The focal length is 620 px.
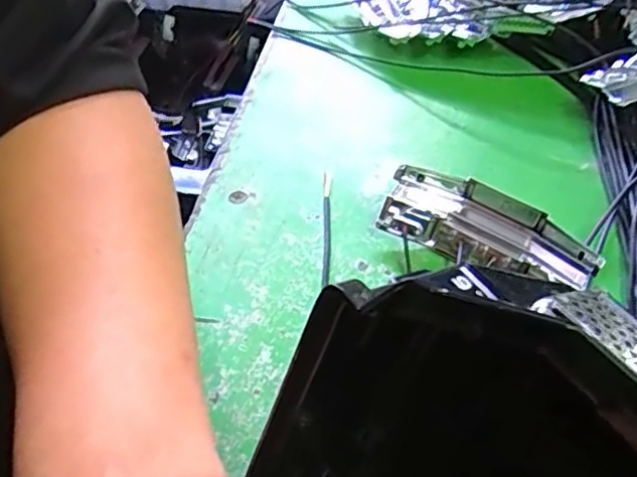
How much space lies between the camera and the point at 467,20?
0.395 meters

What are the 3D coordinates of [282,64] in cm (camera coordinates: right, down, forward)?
(-2.3, -11.3, 41.4)

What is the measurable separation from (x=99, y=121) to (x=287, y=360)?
0.118 metres

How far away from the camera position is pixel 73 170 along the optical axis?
0.220 metres

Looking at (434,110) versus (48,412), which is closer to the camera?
(48,412)

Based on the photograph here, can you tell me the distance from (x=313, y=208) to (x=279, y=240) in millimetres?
26

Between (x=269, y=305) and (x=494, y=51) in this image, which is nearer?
(x=269, y=305)

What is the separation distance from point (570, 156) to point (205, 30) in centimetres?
74.3

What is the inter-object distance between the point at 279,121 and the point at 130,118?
0.132 m

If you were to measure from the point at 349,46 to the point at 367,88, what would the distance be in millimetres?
42

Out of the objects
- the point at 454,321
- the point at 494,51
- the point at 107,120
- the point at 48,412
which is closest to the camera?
the point at 454,321

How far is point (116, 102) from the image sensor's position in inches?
9.70

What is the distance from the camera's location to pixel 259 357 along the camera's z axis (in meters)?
0.260

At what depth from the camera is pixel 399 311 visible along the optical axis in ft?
0.424

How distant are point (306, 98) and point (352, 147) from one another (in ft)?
0.193

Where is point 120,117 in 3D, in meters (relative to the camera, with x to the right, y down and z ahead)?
(-0.076, -0.047, 0.247)

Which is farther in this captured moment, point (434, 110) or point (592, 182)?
point (434, 110)

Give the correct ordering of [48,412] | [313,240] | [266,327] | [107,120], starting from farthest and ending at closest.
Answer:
[313,240] → [266,327] → [107,120] → [48,412]

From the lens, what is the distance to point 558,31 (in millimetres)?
395

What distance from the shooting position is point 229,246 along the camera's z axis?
304 millimetres

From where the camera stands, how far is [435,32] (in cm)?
39.9

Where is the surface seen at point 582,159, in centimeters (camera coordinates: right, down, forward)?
(14.5, -4.4, 34.3)

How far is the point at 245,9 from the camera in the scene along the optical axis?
0.943 m
